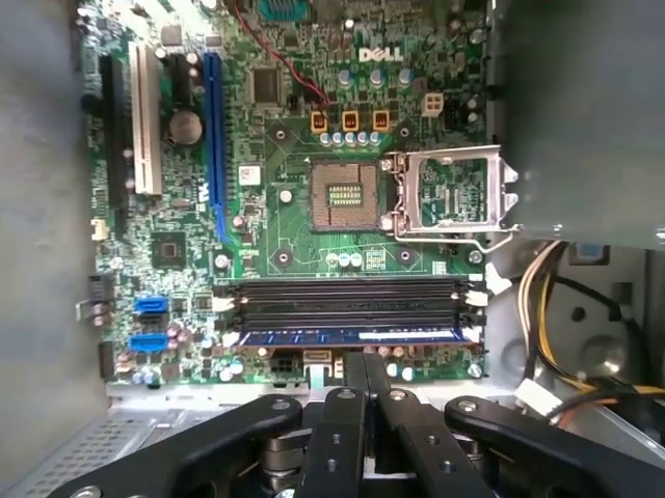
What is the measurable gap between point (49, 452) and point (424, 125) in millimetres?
278

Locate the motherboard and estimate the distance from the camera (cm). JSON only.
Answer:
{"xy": [282, 208], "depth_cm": 25.2}

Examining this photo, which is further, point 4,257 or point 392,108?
point 392,108

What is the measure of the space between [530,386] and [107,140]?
0.288 metres

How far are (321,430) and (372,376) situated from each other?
0.050 m

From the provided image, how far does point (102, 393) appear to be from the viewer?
0.868 ft

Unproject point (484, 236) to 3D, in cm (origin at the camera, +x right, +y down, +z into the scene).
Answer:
(9.2, -1.1, 24.9)

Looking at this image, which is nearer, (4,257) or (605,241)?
(605,241)

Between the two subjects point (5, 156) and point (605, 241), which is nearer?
point (605, 241)

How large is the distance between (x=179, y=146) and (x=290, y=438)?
0.201 meters

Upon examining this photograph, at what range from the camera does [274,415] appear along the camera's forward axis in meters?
0.105

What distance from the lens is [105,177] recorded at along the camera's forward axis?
25.2 cm

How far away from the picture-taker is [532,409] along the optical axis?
240 millimetres

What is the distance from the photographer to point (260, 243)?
0.254 metres

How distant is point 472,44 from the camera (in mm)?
241

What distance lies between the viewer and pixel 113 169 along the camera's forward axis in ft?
0.800

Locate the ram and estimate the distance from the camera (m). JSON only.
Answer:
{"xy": [348, 336], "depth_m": 0.241}

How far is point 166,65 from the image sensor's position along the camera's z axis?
0.241m

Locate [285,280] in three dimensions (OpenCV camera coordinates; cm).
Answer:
(-2.9, 1.6, 25.1)
